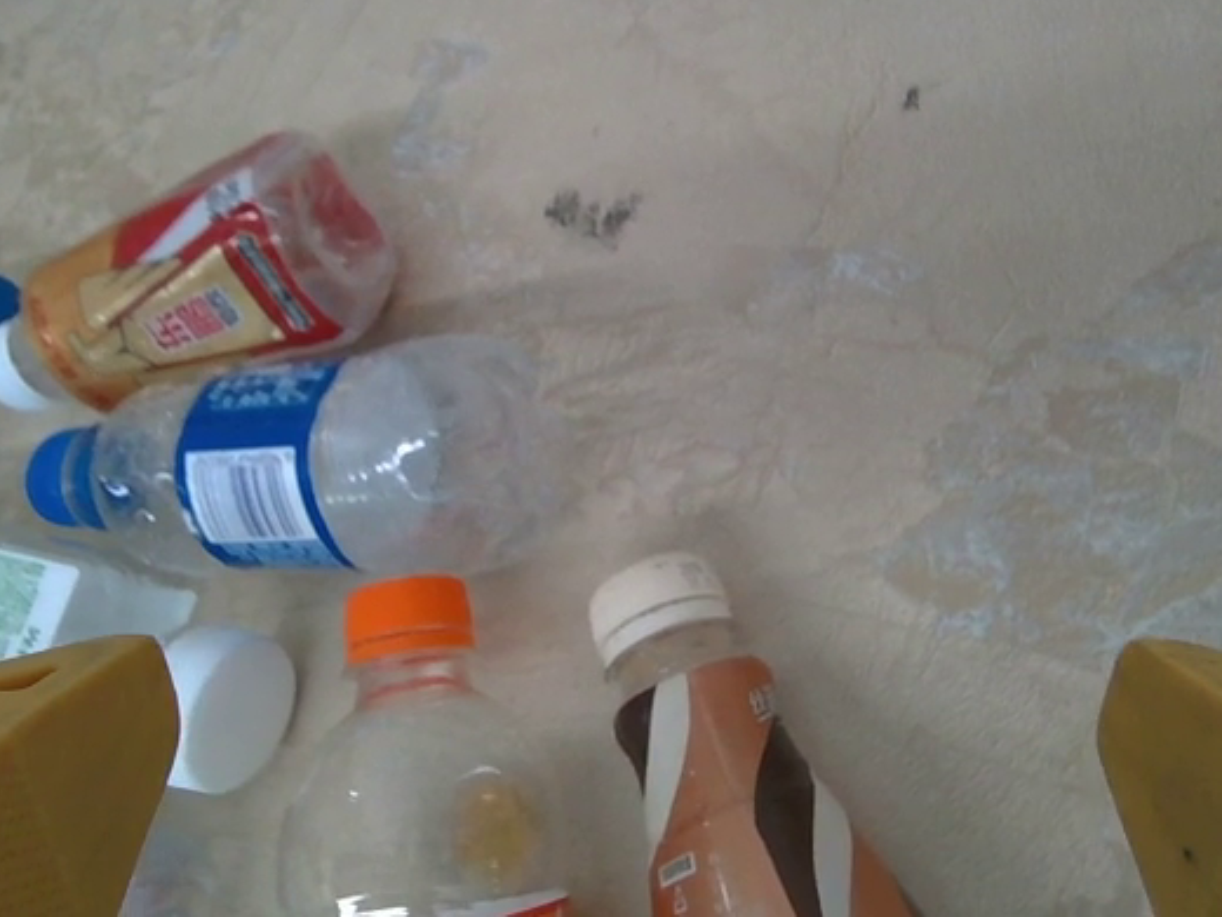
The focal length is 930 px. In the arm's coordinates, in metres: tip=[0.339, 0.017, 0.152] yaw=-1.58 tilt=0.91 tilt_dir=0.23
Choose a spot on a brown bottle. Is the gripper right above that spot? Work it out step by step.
Brown bottle: at (753, 835)
Where the gripper would land: (817, 720)
Offset right in the picture ≈ -0.008 m
Offset up in the picture ≈ -0.021 m
Picture right, in the arm's axes = (cos(yaw), sin(yaw)) = (cos(-1.58), sin(-1.58)) = (-0.009, -1.000)
Picture up, in the arm's axes = (-sin(yaw), cos(yaw)) = (1.000, -0.009)
Move = offset right × picture right + offset up × picture up = -0.008 × (-0.009, -1.000) + (-0.021) × (1.000, -0.009) = (-0.021, 0.008) m
Target = tip + move = (0.339, 0.017) + (-0.021, 0.008) = (0.318, 0.025) m
Distance to move = √((-0.021)² + 0.008²) = 0.022 m
Lined up (within 0.02 m)? 0.022 ≥ 0.02, so no
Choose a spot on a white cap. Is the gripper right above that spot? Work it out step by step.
White cap: at (673, 588)
Where the gripper would land: (817, 720)
Offset right in the picture ≈ -0.026 m
Offset up in the picture ≈ 0.027 m
Picture right, in the arm's axes = (cos(yaw), sin(yaw)) = (cos(-1.58), sin(-1.58)) = (-0.009, -1.000)
Picture up, in the arm's axes = (-sin(yaw), cos(yaw)) = (1.000, -0.009)
Move = offset right × picture right + offset up × picture up = -0.026 × (-0.009, -1.000) + 0.027 × (1.000, -0.009) = (0.027, 0.026) m
Target = tip + move = (0.339, 0.017) + (0.027, 0.026) = (0.366, 0.043) m
Distance to move = √(0.027² + 0.026²) = 0.037 m
Lined up (within 0.02 m)? 0.037 ≥ 0.02, so no
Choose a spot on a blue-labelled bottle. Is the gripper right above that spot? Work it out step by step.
Blue-labelled bottle: at (403, 459)
Where the gripper would land: (817, 720)
Offset right in the picture ≈ -0.082 m
Offset up in the picture ≈ 0.054 m
Picture right, in the arm's axes = (cos(yaw), sin(yaw)) = (cos(-1.58), sin(-1.58)) = (-0.009, -1.000)
Picture up, in the arm's axes = (-sin(yaw), cos(yaw)) = (1.000, -0.009)
Move = offset right × picture right + offset up × picture up = -0.082 × (-0.009, -1.000) + 0.054 × (1.000, -0.009) = (0.055, 0.082) m
Target = tip + move = (0.339, 0.017) + (0.055, 0.082) = (0.394, 0.099) m
Distance to move = √(0.055² + 0.082²) = 0.099 m
Lined up (within 0.02 m)? 0.099 ≥ 0.02, so no
